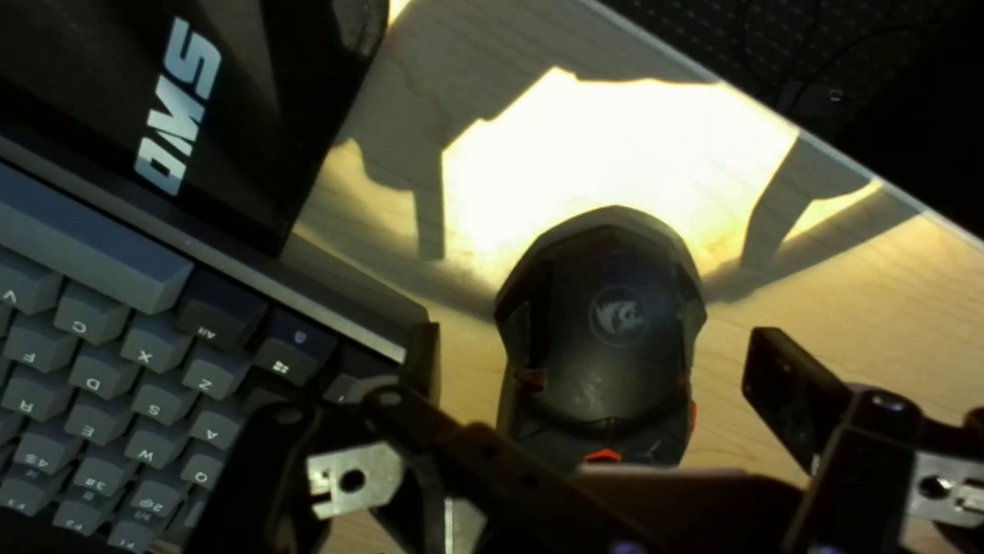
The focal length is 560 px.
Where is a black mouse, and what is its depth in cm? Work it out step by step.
Location: (615, 308)
Opposite edges: (503, 341), (694, 337)
Size in pixels = √((694 - 503)² + (341 - 337)²) = 191 px
Real size ≈ 5.9 cm
Distance from the camera = focal length · real size / size in pixels = 560 · 5.9 / 191 = 17.3 cm
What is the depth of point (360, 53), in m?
0.156
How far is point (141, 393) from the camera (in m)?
0.178
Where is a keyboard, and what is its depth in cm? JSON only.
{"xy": [114, 369], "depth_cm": 17.3}
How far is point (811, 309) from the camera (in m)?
0.200
